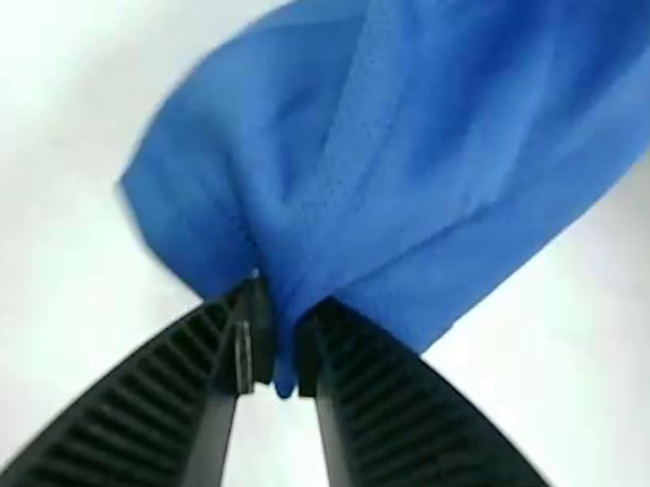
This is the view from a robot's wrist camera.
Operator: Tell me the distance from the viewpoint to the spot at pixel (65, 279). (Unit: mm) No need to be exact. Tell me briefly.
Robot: Somewhere near 270 mm.
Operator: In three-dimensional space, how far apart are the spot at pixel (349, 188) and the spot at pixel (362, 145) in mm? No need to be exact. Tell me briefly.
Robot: roughly 8 mm
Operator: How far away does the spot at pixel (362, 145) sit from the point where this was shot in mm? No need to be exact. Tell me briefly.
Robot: Maybe 131 mm.
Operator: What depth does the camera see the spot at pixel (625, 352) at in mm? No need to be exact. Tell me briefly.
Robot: The depth is 249 mm.
